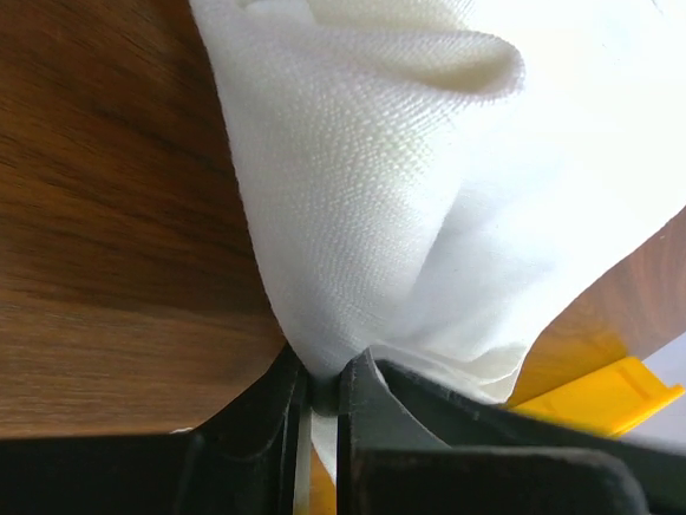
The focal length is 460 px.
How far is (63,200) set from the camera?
92 mm

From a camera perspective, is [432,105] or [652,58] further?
[652,58]

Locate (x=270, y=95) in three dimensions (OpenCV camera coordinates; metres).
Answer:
(-0.013, -0.029, 0.082)

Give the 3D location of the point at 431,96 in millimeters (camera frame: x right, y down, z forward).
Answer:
(17, -30, 87)

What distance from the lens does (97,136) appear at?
0.09 meters

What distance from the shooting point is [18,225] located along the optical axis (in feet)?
0.30

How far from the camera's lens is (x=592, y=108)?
0.465 feet

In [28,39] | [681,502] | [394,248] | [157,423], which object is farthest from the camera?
[157,423]

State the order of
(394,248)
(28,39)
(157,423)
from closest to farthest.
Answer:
(28,39), (394,248), (157,423)

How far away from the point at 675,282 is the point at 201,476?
17.13 inches

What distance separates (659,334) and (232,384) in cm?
53.8

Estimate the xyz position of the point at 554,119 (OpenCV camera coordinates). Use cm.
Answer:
(6.3, -4.1, 13.6)

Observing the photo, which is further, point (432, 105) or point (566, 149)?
point (566, 149)

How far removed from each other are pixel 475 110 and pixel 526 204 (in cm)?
7.7

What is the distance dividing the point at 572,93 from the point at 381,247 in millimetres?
80

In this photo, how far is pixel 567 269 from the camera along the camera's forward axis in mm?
214

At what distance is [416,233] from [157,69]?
60 millimetres

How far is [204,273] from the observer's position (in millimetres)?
124

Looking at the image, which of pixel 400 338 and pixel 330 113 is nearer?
pixel 330 113

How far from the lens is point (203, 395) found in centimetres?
16.9

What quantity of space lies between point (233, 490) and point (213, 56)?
69 mm

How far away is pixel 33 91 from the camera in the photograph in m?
0.08

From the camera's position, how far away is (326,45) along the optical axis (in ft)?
0.27
